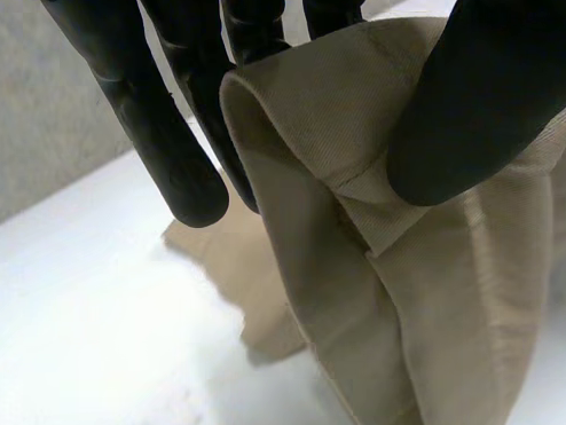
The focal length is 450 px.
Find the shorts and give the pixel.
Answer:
(408, 284)

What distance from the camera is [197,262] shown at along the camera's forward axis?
1.391 feet

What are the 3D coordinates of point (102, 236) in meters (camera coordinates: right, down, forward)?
(-0.213, 0.029, 0.549)

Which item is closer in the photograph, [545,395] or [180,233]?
[545,395]

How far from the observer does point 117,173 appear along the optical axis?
0.718 metres

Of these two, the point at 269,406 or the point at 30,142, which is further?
the point at 30,142

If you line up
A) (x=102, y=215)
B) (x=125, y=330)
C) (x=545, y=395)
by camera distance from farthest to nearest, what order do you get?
(x=102, y=215), (x=125, y=330), (x=545, y=395)

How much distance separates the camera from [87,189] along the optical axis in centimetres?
71.3

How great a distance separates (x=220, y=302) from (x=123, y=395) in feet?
0.310

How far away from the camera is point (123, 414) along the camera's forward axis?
31.1 cm

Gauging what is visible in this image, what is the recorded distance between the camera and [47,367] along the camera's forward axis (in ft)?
1.267

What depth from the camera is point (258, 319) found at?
330 millimetres

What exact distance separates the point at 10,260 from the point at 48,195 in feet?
0.610

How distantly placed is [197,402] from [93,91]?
23.26 inches

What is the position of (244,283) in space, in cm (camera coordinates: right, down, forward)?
(-3.1, 5.8, 36.9)

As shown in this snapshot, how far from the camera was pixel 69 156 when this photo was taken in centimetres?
75.6

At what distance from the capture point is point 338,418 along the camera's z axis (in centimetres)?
24.7

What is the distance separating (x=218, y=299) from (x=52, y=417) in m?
0.143
